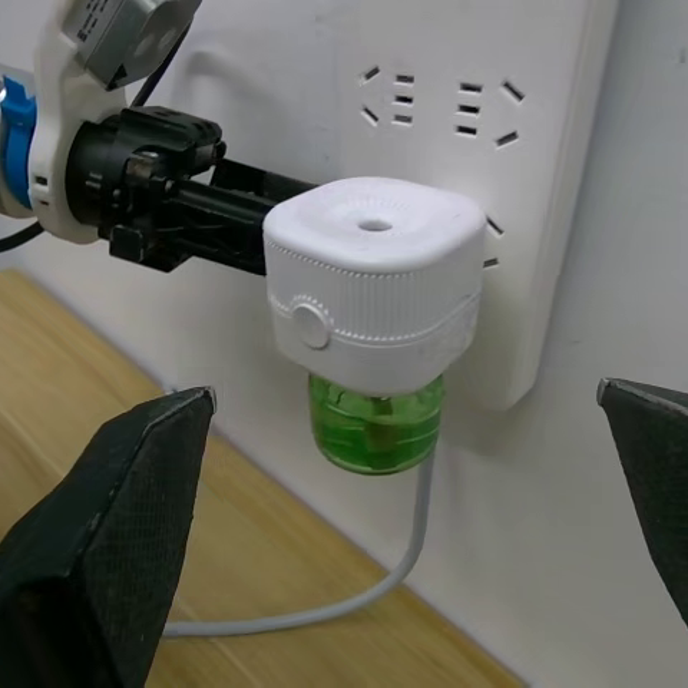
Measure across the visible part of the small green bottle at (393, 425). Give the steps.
True size ~ 4.2 cm
Edges: (312, 425), (438, 426)
Apparent size = sqrt((438 - 312)**2 + (426 - 425)**2) = 126 px
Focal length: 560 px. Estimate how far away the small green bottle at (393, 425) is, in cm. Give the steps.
Distance from the camera = focal length * true size / apparent size = 560 * 4.2 / 126 = 18.7 cm
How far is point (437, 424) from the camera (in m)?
0.192
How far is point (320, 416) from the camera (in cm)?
18.2
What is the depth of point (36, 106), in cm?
20.3
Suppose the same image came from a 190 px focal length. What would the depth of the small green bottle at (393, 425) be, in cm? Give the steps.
Distance from the camera = focal length * true size / apparent size = 190 * 4.2 / 126 = 6.3 cm
